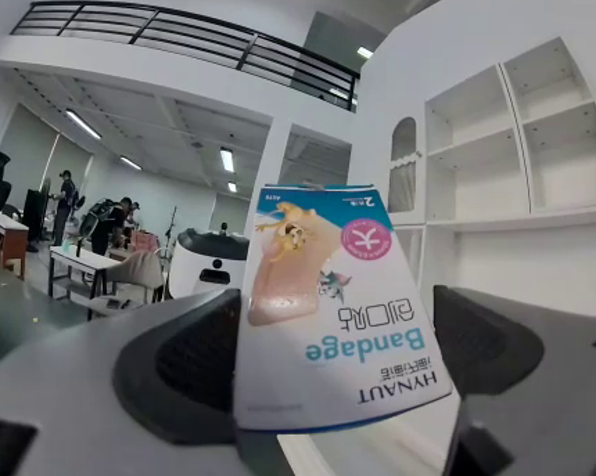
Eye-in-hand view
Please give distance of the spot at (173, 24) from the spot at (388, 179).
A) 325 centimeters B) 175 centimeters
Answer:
A)
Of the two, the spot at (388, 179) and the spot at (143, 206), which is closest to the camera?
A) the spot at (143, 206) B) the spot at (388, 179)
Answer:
B)
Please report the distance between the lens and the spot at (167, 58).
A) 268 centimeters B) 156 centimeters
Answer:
B)
